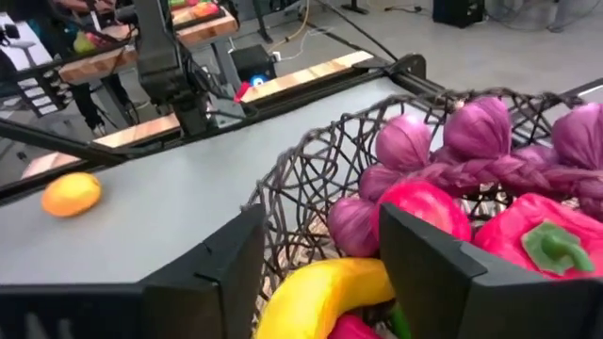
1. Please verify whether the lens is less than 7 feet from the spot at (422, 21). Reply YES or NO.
NO
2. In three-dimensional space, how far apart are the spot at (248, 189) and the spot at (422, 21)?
approximately 12 feet
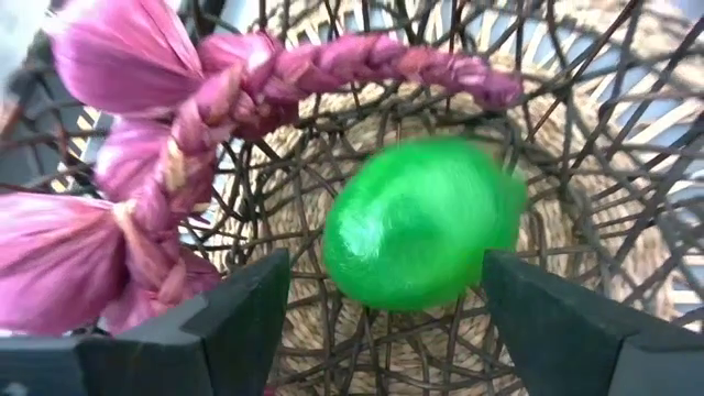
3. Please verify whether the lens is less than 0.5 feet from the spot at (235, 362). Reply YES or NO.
YES
